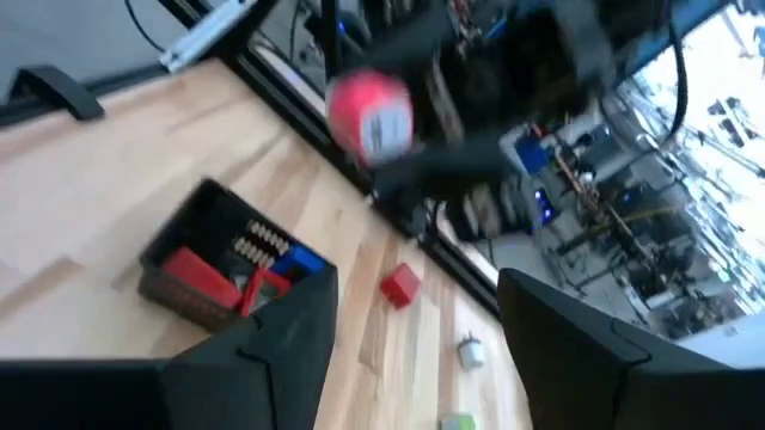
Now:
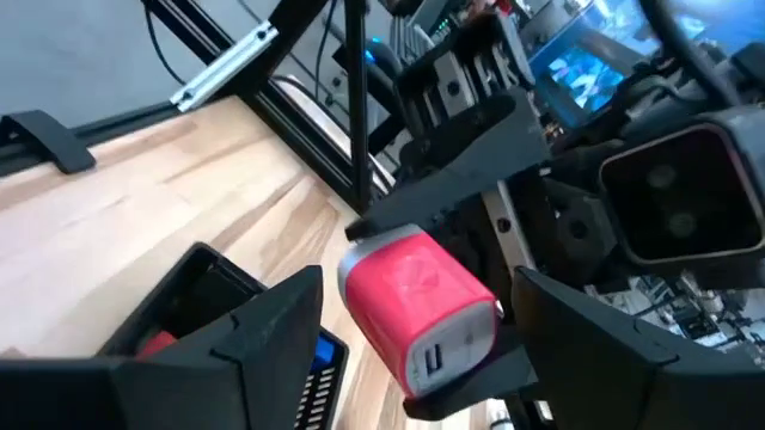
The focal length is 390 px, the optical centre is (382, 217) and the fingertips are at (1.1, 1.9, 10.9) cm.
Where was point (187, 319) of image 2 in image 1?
[199, 244]
